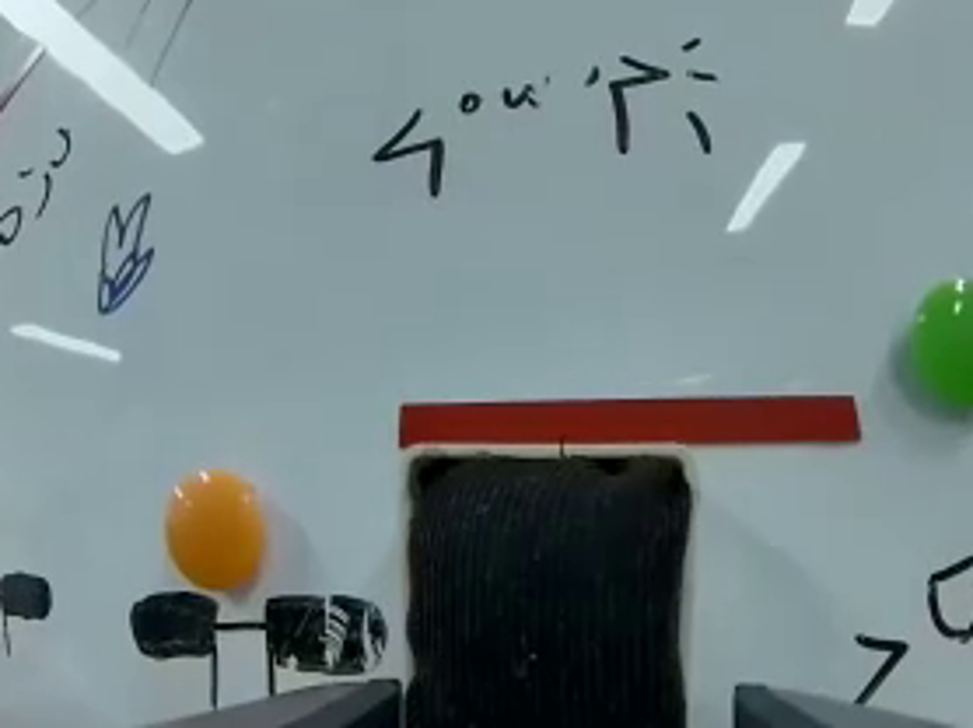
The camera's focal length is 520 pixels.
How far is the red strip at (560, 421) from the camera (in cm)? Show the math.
Actual size: about 10.6 cm
Endpoints: (400, 423), (855, 419)
Size in pixels = sqrt((855 - 400)^2 + (423 - 419)^2) = 455 px
Distance = focal length * actual size / size in pixels = 520 * 10.6 / 455 = 12.1 cm
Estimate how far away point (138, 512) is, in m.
0.12
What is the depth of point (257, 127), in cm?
13.2
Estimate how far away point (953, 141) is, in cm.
11.4
